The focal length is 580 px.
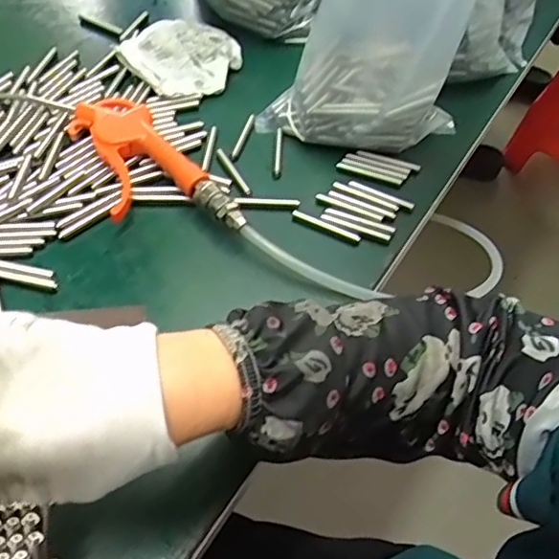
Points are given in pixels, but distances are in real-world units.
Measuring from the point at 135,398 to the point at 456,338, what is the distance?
0.534 feet

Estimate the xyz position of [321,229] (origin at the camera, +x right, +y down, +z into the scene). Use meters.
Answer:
(0.034, -0.041, 0.469)

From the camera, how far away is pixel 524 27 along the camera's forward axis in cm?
61.0

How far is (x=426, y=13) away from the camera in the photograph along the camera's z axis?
40.0 cm

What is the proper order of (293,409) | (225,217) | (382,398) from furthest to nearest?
(225,217) > (382,398) > (293,409)

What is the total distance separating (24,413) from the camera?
22.8 centimetres

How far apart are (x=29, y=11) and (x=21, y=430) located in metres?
0.561

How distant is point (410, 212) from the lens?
0.485 metres

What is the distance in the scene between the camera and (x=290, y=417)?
0.866 feet

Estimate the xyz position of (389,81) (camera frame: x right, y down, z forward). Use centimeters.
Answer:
(9.3, -16.8, 49.1)

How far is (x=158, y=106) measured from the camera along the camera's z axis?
537mm

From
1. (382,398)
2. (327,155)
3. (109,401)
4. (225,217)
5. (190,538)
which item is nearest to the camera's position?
(109,401)

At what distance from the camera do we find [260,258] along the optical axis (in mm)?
447

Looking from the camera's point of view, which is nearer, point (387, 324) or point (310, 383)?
point (310, 383)

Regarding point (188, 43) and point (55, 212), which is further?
point (188, 43)

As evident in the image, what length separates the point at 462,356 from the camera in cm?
29.4

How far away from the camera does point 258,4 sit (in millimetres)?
588

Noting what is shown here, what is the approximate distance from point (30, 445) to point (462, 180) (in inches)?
71.51

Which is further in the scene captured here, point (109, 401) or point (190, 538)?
point (190, 538)

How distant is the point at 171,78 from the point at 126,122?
9.4 cm

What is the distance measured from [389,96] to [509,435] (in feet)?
1.022

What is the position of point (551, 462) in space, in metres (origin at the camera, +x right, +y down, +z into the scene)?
(0.122, 0.082, 0.258)

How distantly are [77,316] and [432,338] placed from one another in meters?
0.221
